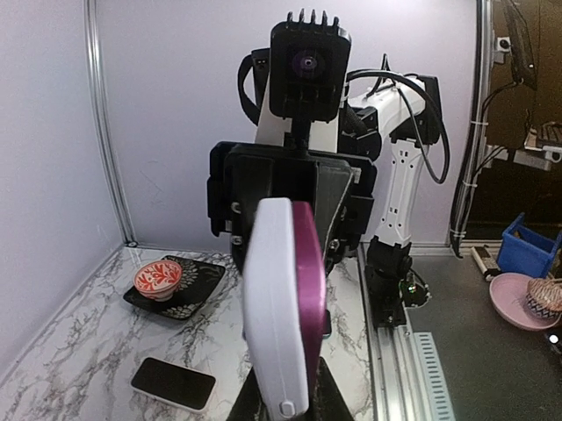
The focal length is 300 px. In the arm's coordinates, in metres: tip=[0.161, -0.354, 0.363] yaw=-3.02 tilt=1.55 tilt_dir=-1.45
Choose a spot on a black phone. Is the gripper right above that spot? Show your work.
Black phone: pixel (184, 388)
Where the gripper would land: (289, 370)
Error right in the picture: about -0.179 m
Error up in the picture: about 0.187 m (measured parallel to the ground, though from here the point appears below the landing spot)
Picture right, in the arm's axes = (cos(yaw), sin(yaw)) = (cos(-3.02), sin(-3.02)) = (-0.993, -0.121)
Picture up, in the arm's axes = (-sin(yaw), cos(yaw)) = (0.121, -0.993)
Move = error right * picture right + error up * picture up = -0.179 * (-0.993, -0.121) + 0.187 * (0.121, -0.993) = (0.200, -0.164) m
Goal = tip + move = (0.161, -0.354) + (0.200, -0.164) = (0.361, -0.518) m
Distance to move = sqrt(0.200^2 + (-0.164)^2) = 0.259 m
Lined up (within 0.02 m)? 0.259 >= 0.02, so no
